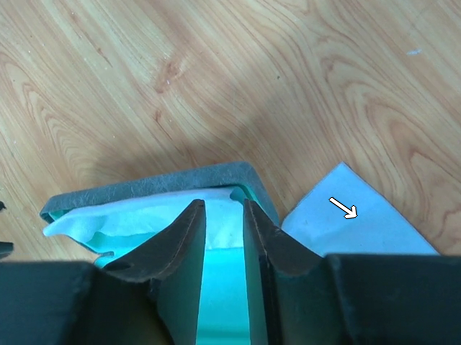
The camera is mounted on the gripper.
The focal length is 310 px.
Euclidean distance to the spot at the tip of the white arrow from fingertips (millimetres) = 98
